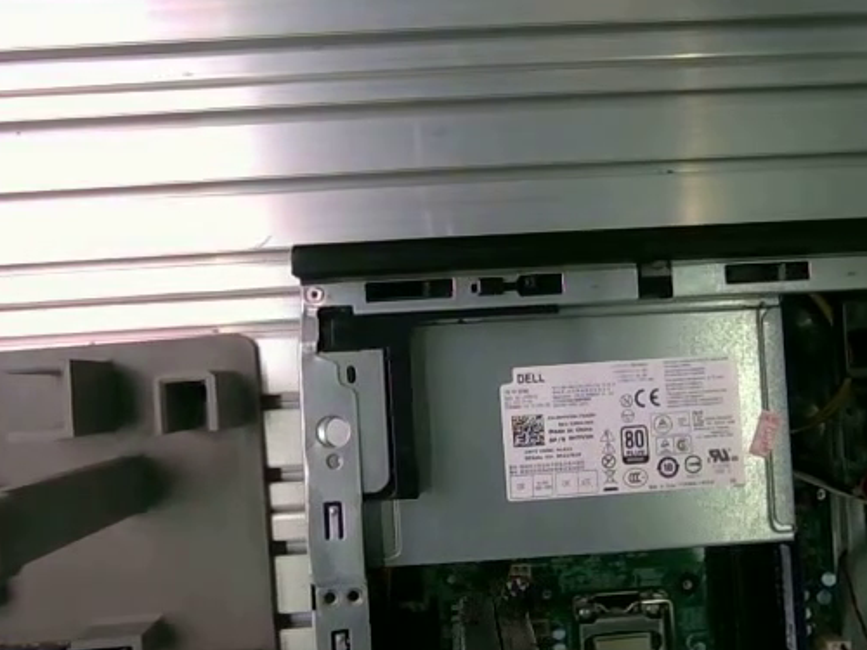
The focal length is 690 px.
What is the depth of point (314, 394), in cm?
20.5
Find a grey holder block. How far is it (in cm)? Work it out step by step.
Location: (92, 399)
Endpoints: (59, 366), (69, 438)
Apparent size = sqrt((69 - 59)^2 + (438 - 366)^2) = 73 px
True size ≈ 3.5 cm
Depth = focal length * true size / apparent size = 690 * 3.5 / 73 = 33.1 cm
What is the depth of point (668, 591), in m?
0.358
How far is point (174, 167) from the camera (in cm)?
37.8
